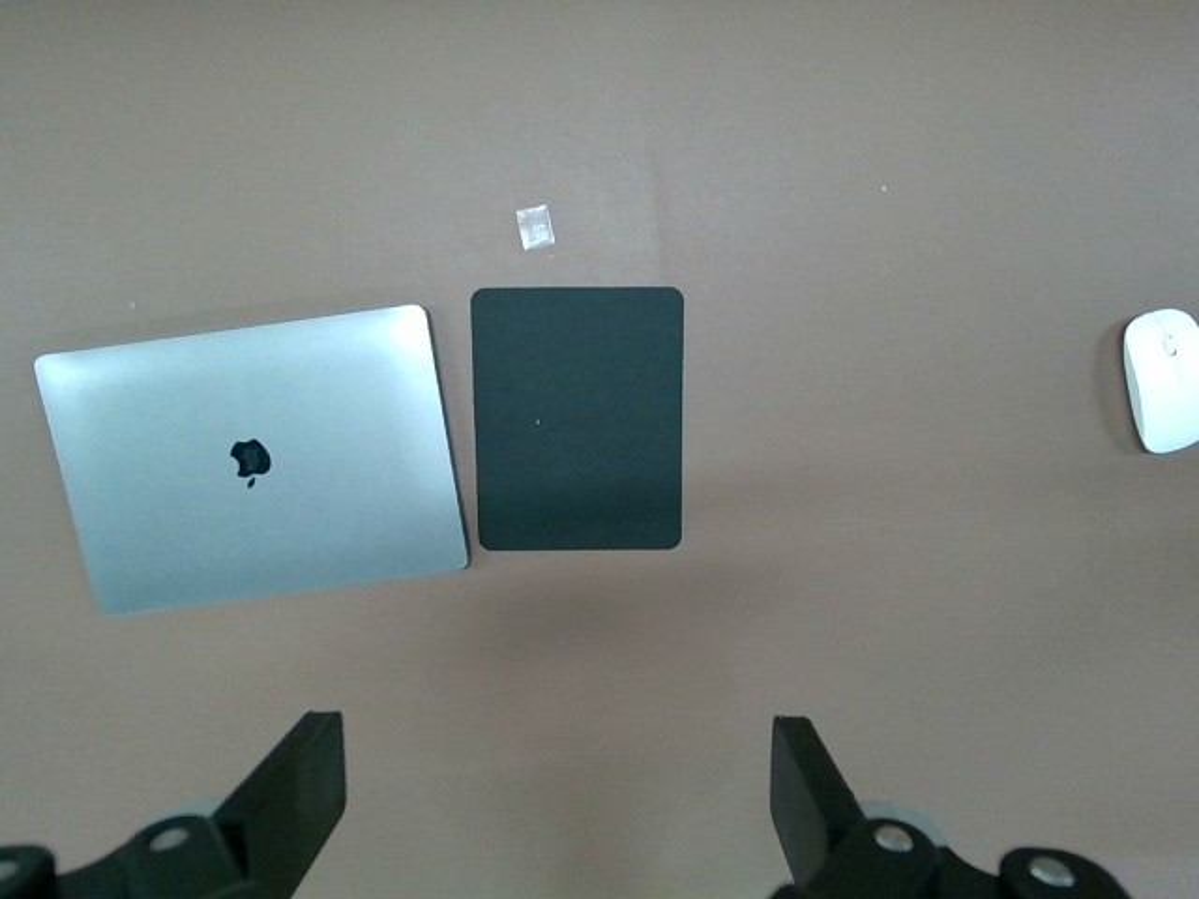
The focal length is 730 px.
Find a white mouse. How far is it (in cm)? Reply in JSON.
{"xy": [1158, 338], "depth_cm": 55.4}
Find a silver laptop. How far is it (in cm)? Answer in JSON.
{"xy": [265, 459], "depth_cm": 55.9}
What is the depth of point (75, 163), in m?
0.536
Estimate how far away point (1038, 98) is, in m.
0.537
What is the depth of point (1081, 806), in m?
0.632
